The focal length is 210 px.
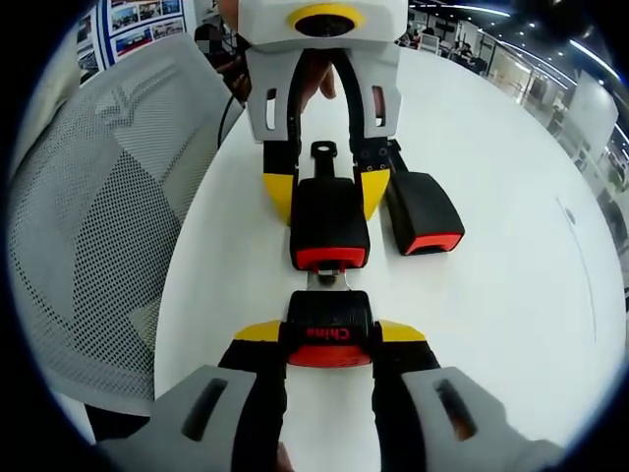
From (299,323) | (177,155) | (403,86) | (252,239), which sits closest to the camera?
(299,323)

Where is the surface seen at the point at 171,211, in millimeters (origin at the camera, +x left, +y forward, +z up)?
(163, 186, 26)

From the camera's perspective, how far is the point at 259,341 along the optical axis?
0.082 meters

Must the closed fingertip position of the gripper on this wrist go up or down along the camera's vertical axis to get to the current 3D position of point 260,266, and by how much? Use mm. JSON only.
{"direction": "up", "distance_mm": 38}

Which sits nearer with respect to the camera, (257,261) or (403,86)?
(257,261)

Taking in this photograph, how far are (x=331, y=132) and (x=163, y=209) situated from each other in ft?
0.738

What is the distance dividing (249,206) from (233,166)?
72mm

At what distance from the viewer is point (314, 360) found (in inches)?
3.78

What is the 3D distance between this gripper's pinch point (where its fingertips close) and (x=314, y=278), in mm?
37

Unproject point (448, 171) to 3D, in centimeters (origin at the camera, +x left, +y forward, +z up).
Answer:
(-15.8, 21.4, 7.9)

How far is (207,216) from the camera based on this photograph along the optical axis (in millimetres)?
179

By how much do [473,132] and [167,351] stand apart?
0.524 metres

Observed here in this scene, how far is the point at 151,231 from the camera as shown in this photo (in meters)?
0.161

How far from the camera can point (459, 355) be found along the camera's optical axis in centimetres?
10.9

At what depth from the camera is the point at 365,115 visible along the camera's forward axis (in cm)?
10.9

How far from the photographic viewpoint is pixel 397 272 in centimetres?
14.8

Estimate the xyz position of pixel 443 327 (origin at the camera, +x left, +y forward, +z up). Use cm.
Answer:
(-9.0, 12.3, -6.7)

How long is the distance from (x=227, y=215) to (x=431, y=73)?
80.9 centimetres

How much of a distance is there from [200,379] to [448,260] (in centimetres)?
18.3

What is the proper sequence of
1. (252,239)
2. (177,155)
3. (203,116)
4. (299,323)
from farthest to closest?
1. (203,116)
2. (177,155)
3. (252,239)
4. (299,323)

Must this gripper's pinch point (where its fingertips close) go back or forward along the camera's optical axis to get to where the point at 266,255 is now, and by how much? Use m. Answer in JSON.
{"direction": "forward", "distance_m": 0.032}

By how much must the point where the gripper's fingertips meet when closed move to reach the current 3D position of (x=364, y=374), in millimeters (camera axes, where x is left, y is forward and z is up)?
(-24, -15, -26)

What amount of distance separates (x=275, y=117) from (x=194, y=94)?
22.2 cm

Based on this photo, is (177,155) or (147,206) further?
(177,155)

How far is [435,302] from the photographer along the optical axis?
0.134 m

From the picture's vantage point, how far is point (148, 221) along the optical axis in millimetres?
160

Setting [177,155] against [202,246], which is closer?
[202,246]
